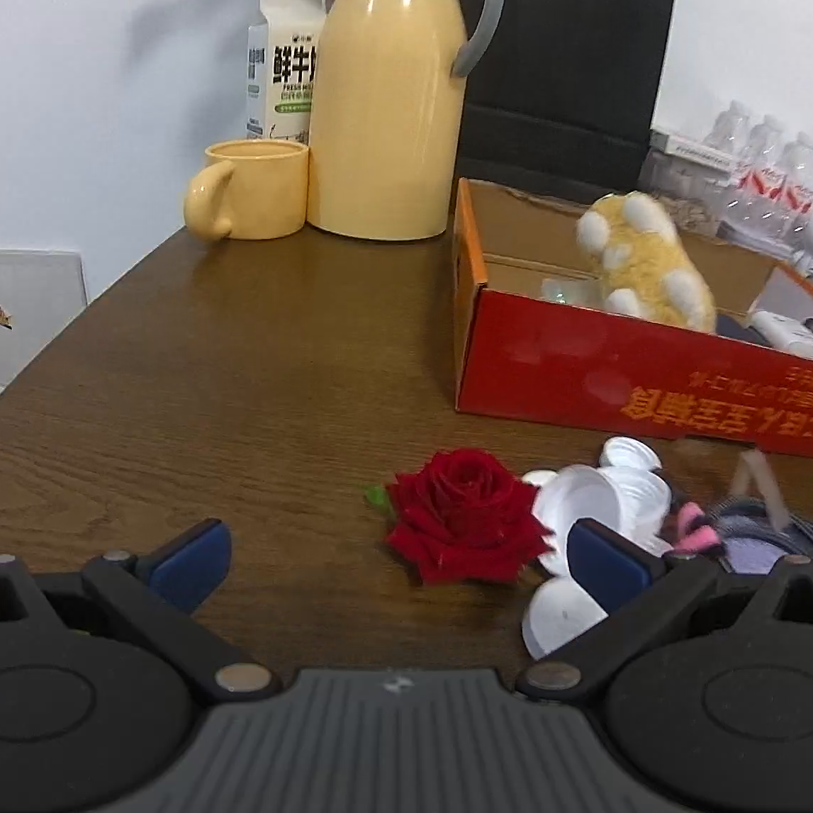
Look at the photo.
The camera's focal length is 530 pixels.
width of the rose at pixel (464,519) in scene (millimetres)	49
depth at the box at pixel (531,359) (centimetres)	24.6
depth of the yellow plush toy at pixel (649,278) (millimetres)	239
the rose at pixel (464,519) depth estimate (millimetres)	176
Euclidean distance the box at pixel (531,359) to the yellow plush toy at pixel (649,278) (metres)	0.074
